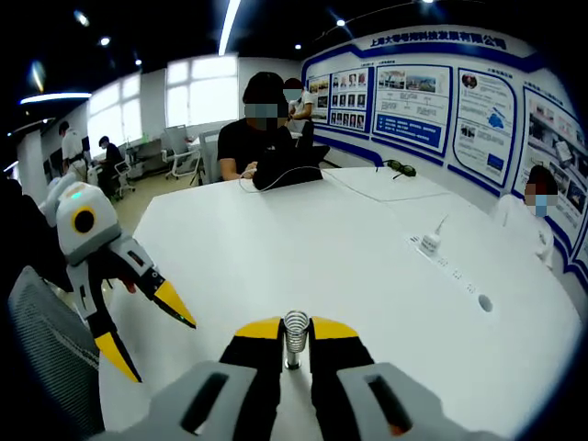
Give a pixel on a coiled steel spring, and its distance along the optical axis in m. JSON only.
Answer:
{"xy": [294, 329], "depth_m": 0.110}

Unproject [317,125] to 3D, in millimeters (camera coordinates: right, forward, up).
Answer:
(427, 3678, 2155)

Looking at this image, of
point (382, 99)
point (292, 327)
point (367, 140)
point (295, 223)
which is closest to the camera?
point (292, 327)

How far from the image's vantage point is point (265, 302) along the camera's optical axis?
0.769ft

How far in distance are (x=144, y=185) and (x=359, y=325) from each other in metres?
4.228

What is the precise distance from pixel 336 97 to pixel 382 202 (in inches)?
129.03

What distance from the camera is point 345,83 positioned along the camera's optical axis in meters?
2.505

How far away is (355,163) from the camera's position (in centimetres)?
300.2

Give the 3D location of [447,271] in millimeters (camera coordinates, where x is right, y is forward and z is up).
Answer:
(281, 274, -82)

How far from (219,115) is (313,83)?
2.202 metres

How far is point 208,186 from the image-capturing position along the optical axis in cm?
58.0

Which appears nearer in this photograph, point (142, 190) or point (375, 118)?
point (375, 118)

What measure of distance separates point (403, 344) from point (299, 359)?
4.99 inches

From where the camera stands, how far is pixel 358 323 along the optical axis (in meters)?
0.208

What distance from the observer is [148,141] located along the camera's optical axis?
295.0 centimetres

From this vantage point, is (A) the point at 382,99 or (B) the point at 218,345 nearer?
(B) the point at 218,345

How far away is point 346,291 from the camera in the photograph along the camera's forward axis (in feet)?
0.830

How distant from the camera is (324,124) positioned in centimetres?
343.8
